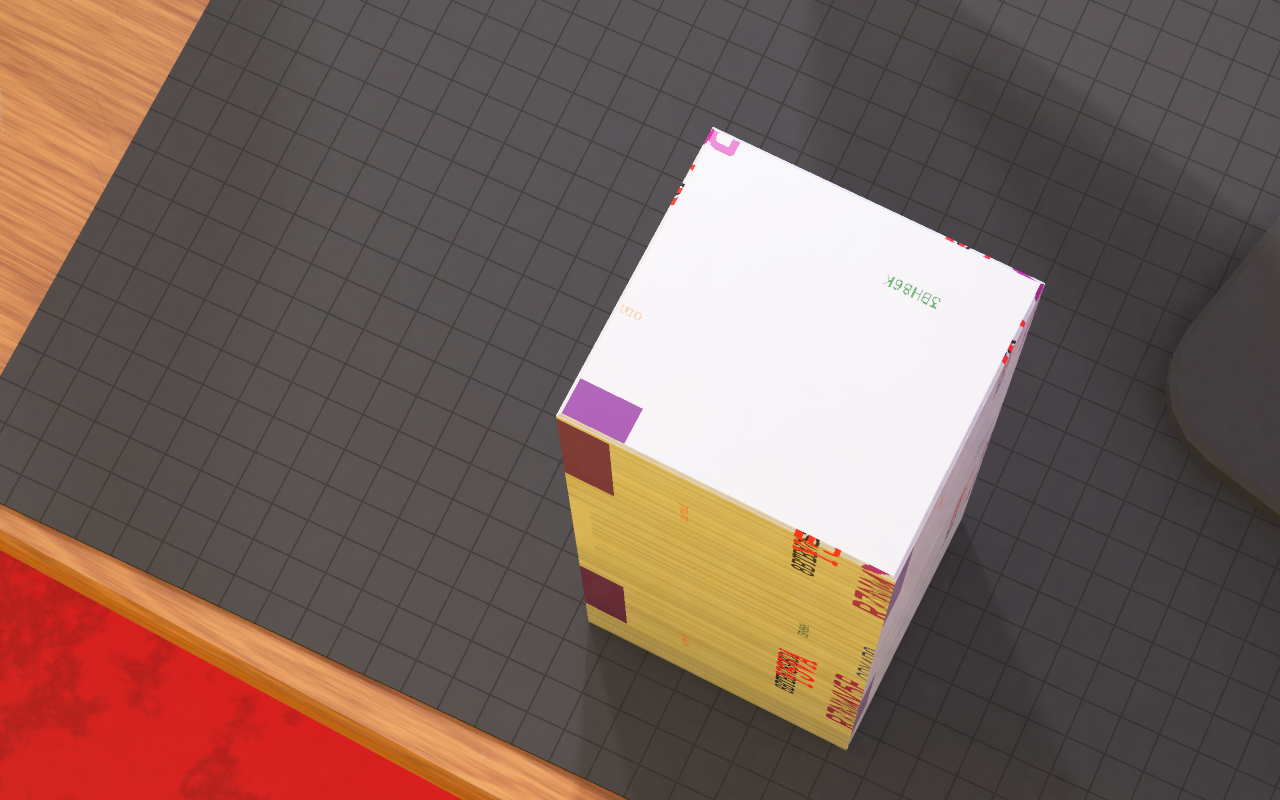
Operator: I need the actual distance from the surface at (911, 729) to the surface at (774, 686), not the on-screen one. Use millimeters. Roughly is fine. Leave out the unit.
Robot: 50
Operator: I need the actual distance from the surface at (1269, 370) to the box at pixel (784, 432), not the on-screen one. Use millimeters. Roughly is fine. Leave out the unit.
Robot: 231
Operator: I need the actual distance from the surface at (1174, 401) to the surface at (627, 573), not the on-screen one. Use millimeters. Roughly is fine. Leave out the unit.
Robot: 168
